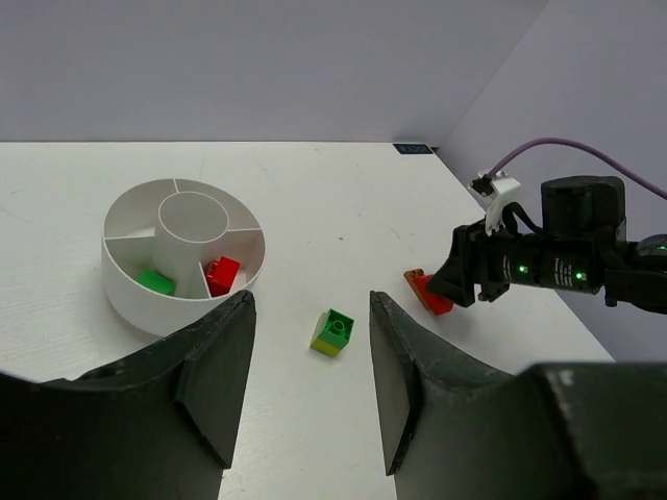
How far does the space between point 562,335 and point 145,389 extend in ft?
2.49

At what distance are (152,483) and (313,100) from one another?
66.2 cm

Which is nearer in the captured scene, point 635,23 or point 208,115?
point 208,115

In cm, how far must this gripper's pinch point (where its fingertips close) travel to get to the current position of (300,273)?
38.8

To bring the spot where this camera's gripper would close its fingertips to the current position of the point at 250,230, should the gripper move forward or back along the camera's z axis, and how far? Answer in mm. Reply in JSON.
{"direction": "forward", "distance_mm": 264}

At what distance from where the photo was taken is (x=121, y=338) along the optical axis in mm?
394

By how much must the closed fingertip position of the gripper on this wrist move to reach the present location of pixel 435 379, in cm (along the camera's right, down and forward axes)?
(2.4, 0.4, -8.1)

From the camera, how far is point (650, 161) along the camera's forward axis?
2.165ft

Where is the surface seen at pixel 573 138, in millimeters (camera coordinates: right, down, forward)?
(456, -213, 745)

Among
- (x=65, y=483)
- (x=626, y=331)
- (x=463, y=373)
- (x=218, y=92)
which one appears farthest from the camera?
(x=626, y=331)

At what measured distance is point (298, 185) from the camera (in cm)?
64.9

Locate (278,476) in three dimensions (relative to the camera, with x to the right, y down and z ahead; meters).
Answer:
(-0.043, 0.204, 0.373)

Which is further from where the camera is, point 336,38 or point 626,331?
point 626,331

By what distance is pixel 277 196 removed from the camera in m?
0.61

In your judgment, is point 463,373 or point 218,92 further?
point 218,92

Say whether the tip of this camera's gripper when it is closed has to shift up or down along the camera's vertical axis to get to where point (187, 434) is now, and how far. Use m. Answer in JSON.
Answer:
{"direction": "down", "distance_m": 0.018}

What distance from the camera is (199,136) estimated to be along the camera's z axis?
0.61 m

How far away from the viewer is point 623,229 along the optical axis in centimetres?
39.3

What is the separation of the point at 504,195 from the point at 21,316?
1.666 feet

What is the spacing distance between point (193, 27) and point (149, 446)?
52.7 cm

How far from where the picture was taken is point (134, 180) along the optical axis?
0.52 meters

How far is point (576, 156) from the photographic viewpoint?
74.4 centimetres

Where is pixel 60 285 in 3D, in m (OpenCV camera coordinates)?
(-0.261, 0.032, 0.400)

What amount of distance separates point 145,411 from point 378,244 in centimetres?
58.8

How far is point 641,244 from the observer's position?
38.6cm

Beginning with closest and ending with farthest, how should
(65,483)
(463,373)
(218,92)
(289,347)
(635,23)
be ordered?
(65,483), (463,373), (289,347), (218,92), (635,23)

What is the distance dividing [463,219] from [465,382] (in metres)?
0.77
